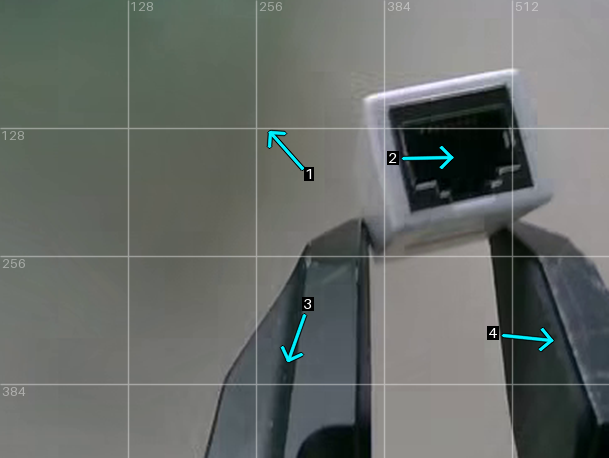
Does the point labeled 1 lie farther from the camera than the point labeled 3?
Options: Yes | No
Yes

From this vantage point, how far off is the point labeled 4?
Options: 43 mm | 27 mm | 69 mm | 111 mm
69 mm

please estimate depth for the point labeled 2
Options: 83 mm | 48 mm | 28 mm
83 mm

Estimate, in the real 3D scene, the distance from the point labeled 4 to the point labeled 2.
27 mm

